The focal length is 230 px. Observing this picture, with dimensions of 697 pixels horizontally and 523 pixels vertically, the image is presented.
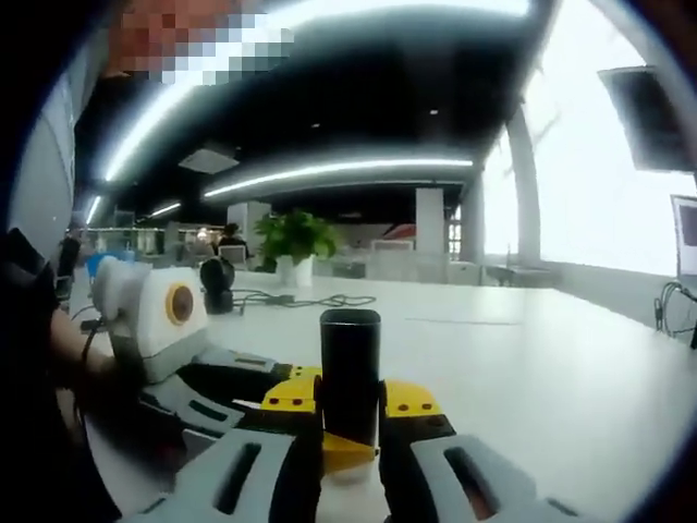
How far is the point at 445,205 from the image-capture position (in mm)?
4780

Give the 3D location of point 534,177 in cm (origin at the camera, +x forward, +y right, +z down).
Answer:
(156.0, 162.1, -86.2)

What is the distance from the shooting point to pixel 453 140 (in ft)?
9.631

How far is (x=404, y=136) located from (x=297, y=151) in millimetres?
1768

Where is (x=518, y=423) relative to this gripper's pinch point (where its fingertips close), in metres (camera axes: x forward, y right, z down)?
(0.018, 0.143, 0.093)

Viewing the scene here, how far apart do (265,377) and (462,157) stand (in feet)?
14.119

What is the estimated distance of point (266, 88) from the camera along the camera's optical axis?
6.024 ft

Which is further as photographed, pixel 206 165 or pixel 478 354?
pixel 206 165

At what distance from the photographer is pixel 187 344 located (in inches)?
4.62

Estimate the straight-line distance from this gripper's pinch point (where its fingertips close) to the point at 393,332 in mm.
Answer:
313

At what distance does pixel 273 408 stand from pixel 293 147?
12.967ft

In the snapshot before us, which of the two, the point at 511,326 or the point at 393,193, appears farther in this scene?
the point at 393,193

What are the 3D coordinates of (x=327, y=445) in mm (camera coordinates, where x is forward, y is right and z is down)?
(85, -15, 82)

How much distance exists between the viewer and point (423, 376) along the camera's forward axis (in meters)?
0.266

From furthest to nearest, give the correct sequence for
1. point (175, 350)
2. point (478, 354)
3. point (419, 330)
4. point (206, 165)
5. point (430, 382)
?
point (206, 165)
point (419, 330)
point (478, 354)
point (430, 382)
point (175, 350)

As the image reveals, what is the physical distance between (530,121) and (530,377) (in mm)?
2318

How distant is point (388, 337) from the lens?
410mm

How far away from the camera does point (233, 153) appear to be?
10.249 ft

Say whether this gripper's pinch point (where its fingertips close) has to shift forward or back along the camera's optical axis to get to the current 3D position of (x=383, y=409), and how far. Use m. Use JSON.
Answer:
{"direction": "back", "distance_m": 0.045}

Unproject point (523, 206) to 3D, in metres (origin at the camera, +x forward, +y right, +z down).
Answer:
(1.905, 1.710, -0.662)

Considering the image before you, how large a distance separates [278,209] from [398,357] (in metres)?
5.274

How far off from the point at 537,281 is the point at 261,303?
173.2cm

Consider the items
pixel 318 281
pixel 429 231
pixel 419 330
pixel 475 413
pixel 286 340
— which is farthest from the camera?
pixel 429 231

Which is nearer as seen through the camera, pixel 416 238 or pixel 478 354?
pixel 478 354

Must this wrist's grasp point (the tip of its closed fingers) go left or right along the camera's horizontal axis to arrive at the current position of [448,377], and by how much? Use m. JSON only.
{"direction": "right", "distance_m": 0.102}

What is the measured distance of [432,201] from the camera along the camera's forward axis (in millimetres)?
4699

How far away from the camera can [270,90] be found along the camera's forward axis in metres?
1.887
